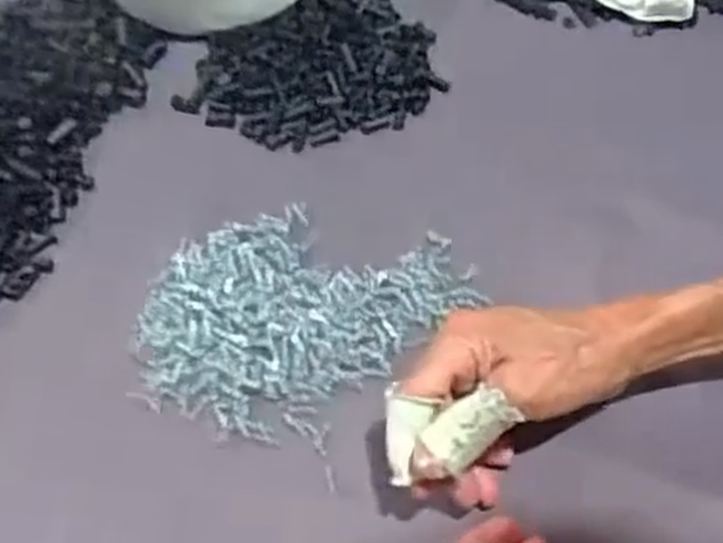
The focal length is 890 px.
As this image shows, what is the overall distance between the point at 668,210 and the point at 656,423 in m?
0.25

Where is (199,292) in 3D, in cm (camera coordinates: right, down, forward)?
(-7.7, 1.0, 49.2)

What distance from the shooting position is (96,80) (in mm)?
581

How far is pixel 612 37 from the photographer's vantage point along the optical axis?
0.58 m

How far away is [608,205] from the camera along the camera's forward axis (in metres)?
0.63

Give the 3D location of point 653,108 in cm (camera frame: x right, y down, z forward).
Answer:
(20.7, -11.7, 60.1)

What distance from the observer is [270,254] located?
0.51 metres

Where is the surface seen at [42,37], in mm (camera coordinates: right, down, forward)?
(-179, -139, 586)

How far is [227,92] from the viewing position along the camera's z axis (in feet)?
1.88

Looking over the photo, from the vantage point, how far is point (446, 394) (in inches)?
15.05

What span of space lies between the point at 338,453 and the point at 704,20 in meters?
0.38

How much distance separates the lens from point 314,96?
1.834 ft

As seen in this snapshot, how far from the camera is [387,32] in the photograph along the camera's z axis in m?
0.57

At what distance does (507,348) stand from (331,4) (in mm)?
316

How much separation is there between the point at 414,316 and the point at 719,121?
289mm

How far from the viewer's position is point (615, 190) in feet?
2.06

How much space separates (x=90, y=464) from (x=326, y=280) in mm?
138

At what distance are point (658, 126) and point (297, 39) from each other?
0.25m
